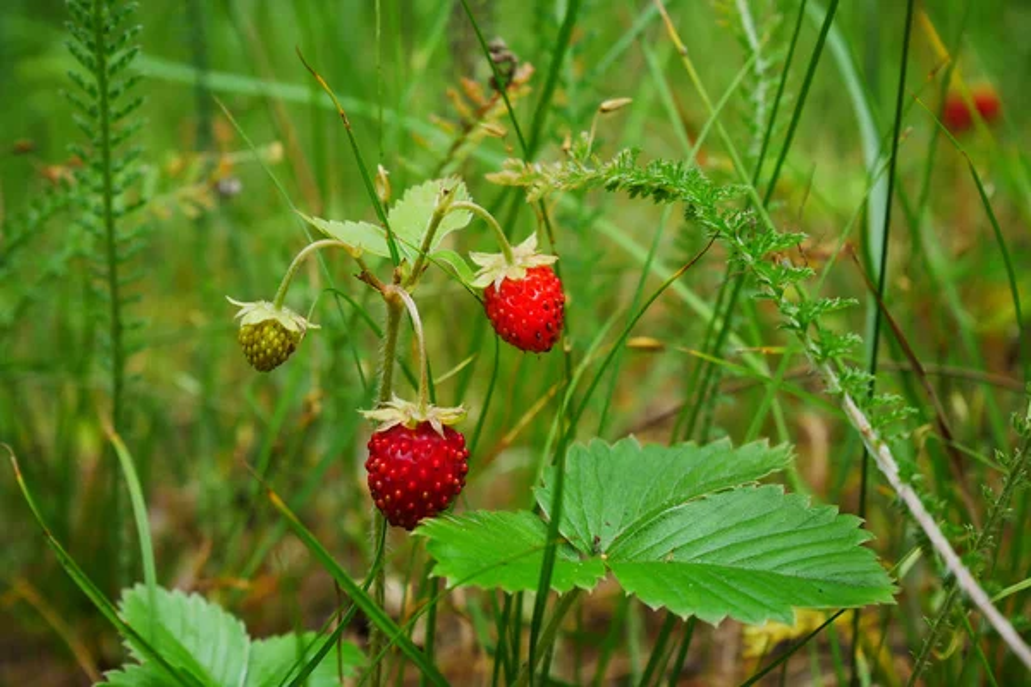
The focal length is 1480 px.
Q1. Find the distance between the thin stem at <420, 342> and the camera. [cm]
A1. 18.1

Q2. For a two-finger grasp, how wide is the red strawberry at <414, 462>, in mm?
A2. 12

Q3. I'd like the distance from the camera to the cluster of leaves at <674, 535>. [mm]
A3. 193

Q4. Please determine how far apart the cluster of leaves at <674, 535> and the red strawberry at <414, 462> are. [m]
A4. 0.036

